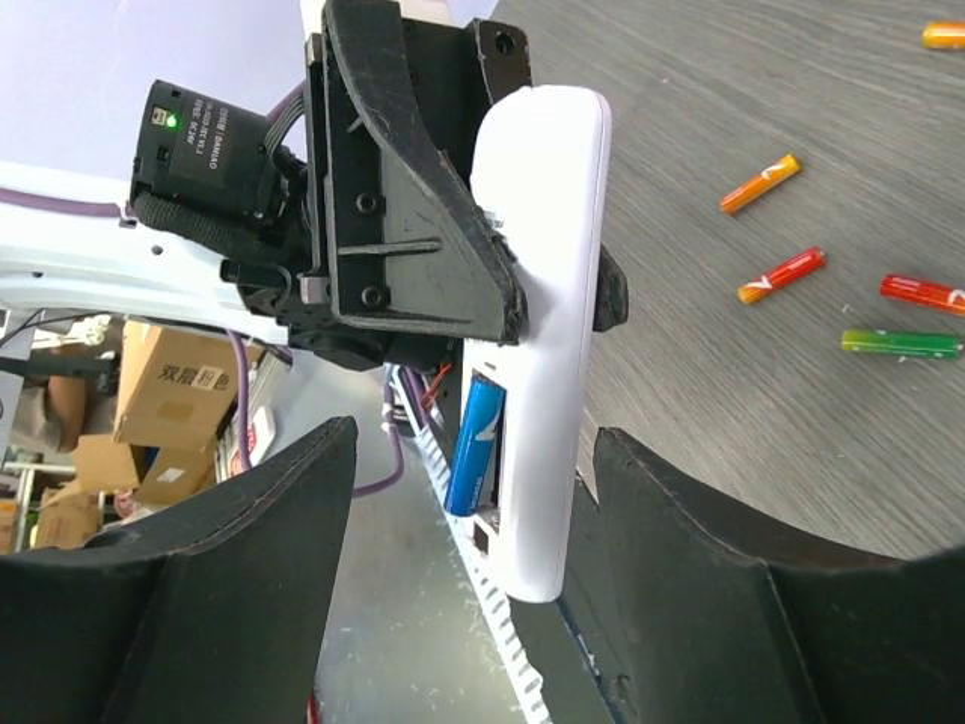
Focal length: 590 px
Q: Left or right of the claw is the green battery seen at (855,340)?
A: Going by the photo, right.
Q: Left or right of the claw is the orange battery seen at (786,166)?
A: Going by the photo, right.
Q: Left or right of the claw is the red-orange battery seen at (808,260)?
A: Going by the photo, right.
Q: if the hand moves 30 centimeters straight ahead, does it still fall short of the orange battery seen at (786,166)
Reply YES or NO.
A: NO
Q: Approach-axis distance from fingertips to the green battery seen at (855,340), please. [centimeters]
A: 9.4 centimeters or so.
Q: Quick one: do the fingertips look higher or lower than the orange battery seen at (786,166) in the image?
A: The fingertips are lower in the image.
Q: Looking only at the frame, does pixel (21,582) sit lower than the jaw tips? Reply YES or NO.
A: YES.
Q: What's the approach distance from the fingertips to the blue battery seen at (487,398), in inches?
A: 0.6 inches ahead.
